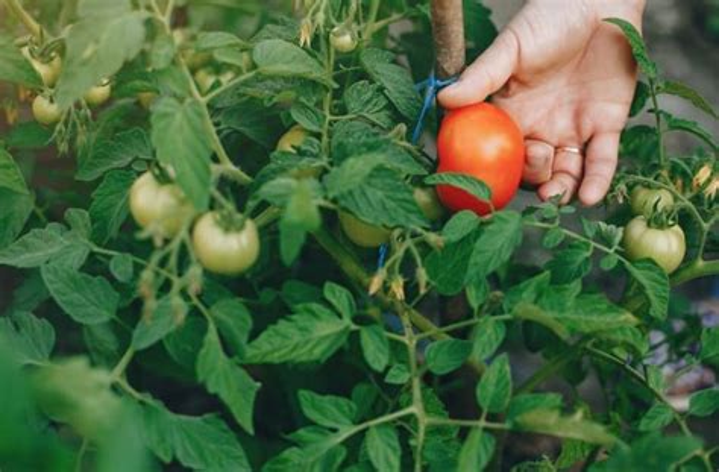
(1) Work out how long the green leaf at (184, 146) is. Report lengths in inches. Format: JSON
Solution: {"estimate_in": 3.1}
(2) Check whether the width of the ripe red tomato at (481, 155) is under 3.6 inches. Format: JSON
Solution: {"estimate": true}
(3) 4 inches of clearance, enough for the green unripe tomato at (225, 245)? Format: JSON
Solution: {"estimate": true}
